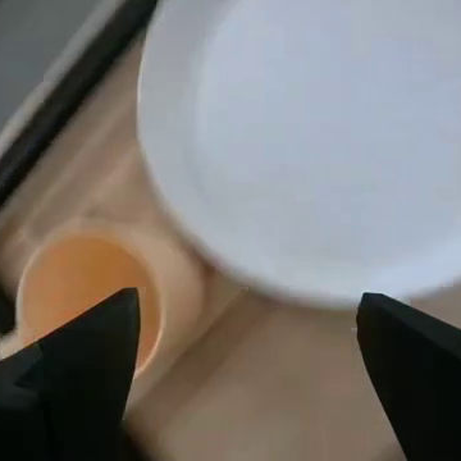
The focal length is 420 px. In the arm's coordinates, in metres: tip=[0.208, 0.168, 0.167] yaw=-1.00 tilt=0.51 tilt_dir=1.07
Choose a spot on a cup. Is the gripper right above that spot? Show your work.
Cup: pixel (91, 288)
Going straight down, the gripper lands at: (297, 286)
Error right in the image ≈ -0.132 m
Error up in the image ≈ -0.002 m
Image right, in the arm's axes = (cos(yaw), sin(yaw)) = (cos(-1.00), sin(-1.00)) = (0.540, -0.841)
Image up, in the arm's axes = (-sin(yaw), cos(yaw)) = (0.841, 0.540)
Move = error right × image right + error up × image up = -0.132 × (0.540, -0.841) + (-0.002) × (0.841, 0.540) = (-0.073, 0.110) m
Goal = tip + move = (0.208, 0.168) + (-0.073, 0.110) = (0.135, 0.278) m
Length of the move = √((-0.073)² + 0.110²) = 0.132 m
Lined up (within 0.02 m)? 0.132 ≥ 0.02, so no
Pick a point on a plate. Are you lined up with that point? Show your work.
Plate: pixel (375, 141)
Going straight down, the gripper lands at: (297, 286)
Error right in the image ≈ 0.057 m
Error up in the image ≈ 0.101 m
Image right, in the arm's axes = (cos(yaw), sin(yaw)) = (cos(-1.00), sin(-1.00)) = (0.540, -0.841)
Image up, in the arm's axes = (-sin(yaw), cos(yaw)) = (0.841, 0.540)
Move = error right × image right + error up × image up = 0.057 × (0.540, -0.841) + 0.101 × (0.841, 0.540) = (0.116, 0.007) m
Goal = tip + move = (0.208, 0.168) + (0.116, 0.007) = (0.324, 0.175) m
Length of the move = √(0.116² + 0.007²) = 0.116 m
Lined up (within 0.02 m)? 0.116 ≥ 0.02, so no
